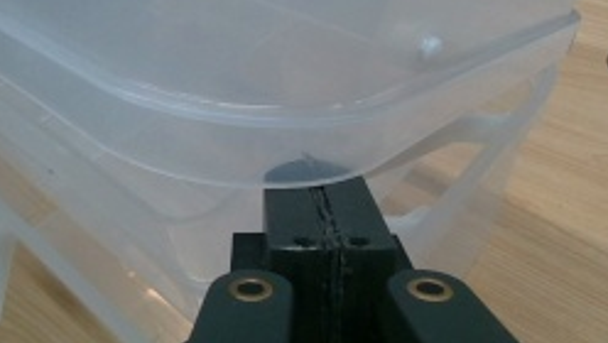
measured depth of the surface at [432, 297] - 0.074 meters
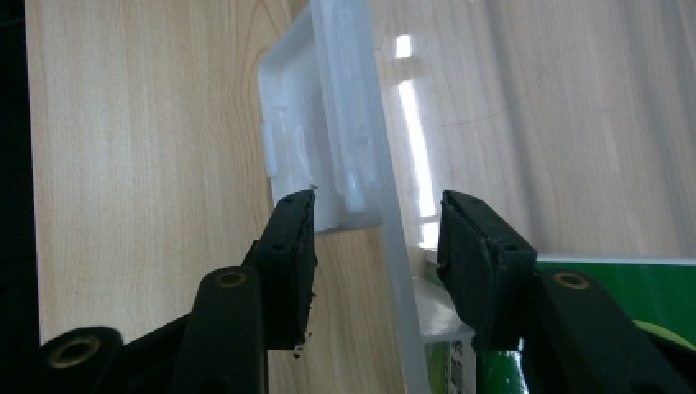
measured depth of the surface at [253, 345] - 0.053 meters
